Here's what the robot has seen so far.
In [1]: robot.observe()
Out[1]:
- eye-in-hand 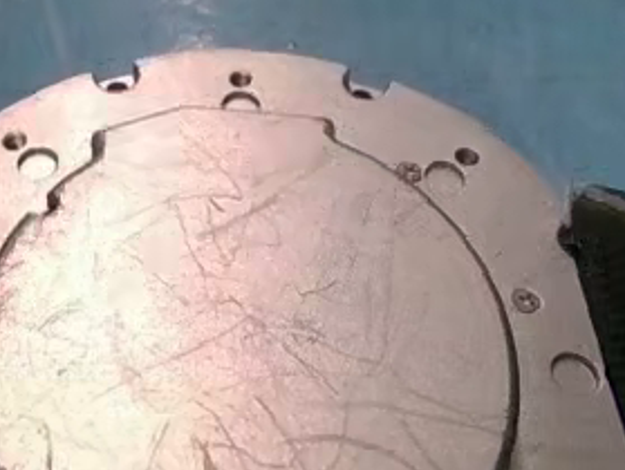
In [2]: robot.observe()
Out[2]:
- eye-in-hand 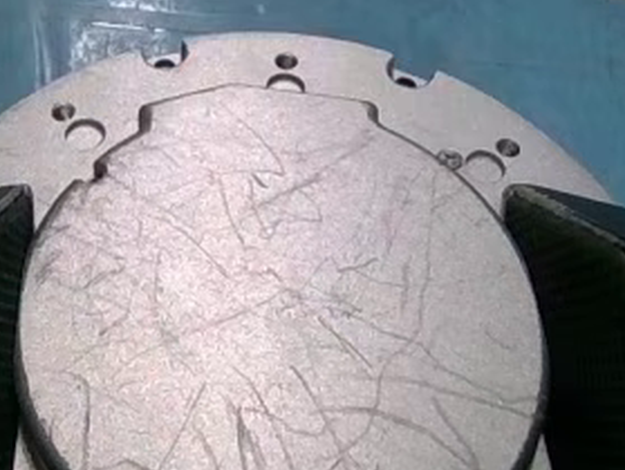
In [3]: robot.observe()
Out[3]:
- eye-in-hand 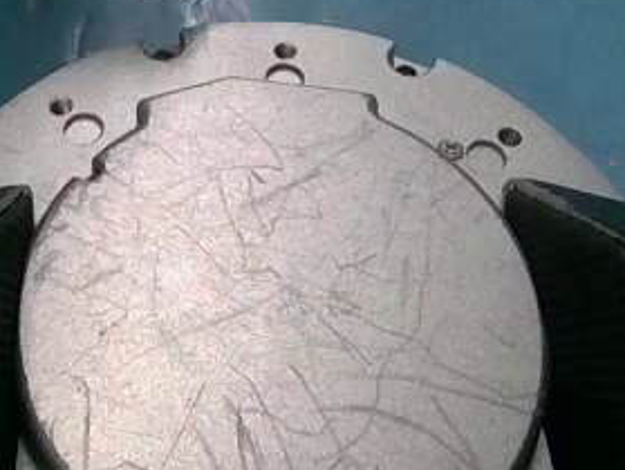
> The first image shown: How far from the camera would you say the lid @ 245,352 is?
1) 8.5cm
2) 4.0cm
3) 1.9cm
1
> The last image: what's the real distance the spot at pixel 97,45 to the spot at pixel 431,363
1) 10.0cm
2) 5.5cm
1
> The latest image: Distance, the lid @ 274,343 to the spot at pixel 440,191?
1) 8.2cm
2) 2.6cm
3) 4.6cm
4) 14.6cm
2
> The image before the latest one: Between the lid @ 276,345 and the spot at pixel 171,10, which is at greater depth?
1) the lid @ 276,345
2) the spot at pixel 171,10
2
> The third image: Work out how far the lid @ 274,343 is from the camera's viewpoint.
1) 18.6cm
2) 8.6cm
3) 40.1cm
2
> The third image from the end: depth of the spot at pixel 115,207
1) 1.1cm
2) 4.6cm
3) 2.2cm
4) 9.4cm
4
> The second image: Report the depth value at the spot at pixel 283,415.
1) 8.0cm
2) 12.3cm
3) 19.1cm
1
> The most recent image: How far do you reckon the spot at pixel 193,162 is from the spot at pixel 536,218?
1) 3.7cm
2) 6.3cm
1
